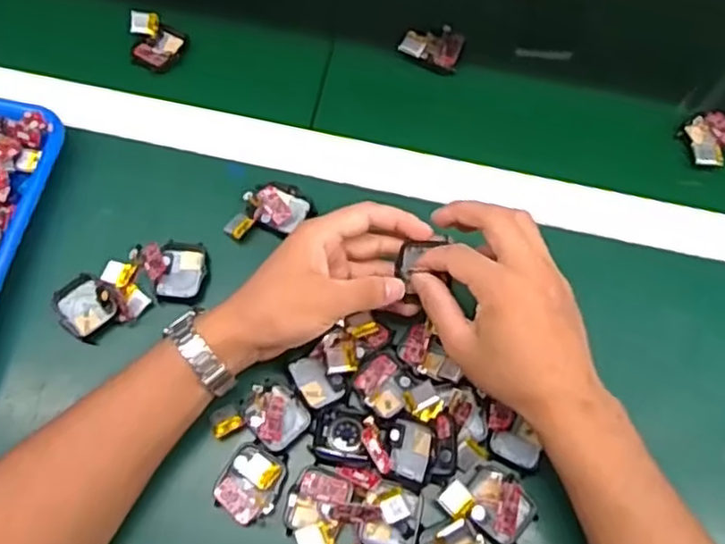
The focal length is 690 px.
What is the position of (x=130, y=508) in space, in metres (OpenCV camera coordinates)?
(-0.147, 0.150, 0.427)

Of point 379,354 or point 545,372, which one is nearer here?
point 545,372

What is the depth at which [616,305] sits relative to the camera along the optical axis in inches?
21.15

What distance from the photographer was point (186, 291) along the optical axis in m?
0.496

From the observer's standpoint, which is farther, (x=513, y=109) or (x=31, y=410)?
(x=513, y=109)

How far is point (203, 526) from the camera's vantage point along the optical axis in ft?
1.426

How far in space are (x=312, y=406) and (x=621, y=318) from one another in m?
0.252

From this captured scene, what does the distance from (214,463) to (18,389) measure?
0.510 feet

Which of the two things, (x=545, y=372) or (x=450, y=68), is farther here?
(x=450, y=68)

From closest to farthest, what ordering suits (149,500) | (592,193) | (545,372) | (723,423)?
1. (545,372)
2. (149,500)
3. (723,423)
4. (592,193)

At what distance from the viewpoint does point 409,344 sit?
0.481m

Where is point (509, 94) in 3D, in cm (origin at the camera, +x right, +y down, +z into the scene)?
(12.5, -15.1, 59.1)

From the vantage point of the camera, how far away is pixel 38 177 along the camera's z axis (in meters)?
0.500

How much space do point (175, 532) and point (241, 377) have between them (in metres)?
0.106

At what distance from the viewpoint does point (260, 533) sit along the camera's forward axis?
0.439 m

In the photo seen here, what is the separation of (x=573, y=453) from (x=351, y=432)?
5.54 inches

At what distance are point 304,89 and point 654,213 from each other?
0.302 meters

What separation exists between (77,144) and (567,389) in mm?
392

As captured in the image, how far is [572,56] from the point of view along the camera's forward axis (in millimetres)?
1178

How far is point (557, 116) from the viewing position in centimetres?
59.1

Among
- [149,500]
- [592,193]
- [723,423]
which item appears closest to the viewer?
[149,500]

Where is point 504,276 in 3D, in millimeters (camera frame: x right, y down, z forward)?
(82, 3, 399)

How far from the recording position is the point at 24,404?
0.466m
